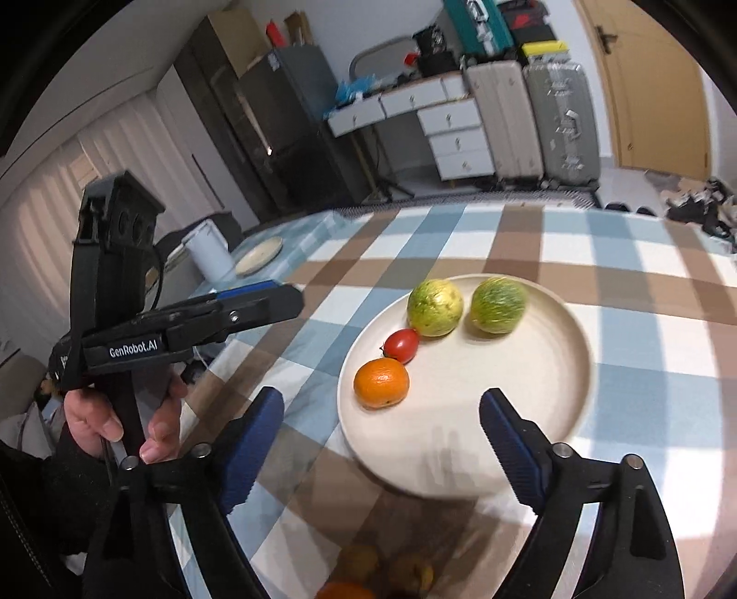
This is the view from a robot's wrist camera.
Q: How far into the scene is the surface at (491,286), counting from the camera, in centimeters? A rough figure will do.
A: 24 cm
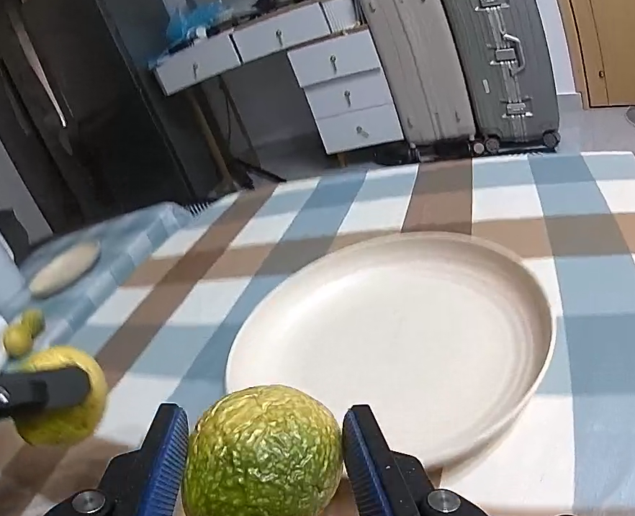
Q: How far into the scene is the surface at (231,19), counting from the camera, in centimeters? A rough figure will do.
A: 224 cm
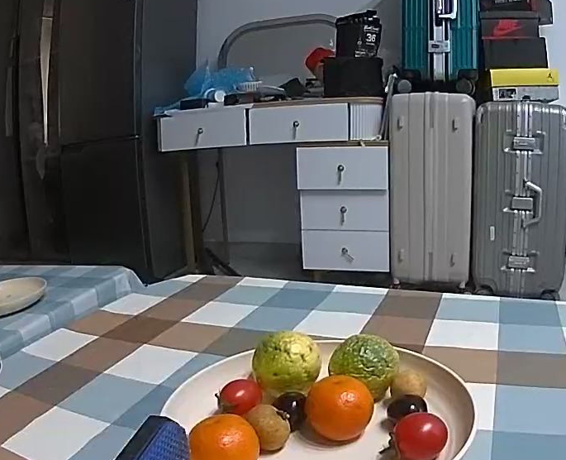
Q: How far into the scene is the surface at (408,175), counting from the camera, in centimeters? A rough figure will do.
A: 210 cm
